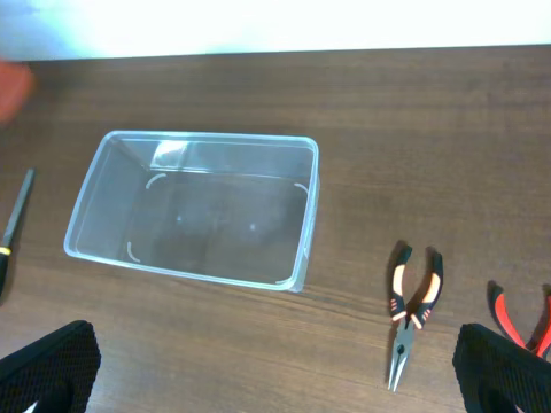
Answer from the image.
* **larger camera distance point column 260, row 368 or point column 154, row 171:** point column 154, row 171
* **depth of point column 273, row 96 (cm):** 61
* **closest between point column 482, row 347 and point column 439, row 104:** point column 482, row 347
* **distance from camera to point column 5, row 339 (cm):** 57
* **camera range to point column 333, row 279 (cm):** 48
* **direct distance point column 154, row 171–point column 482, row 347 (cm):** 59
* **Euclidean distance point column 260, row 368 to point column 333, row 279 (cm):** 14
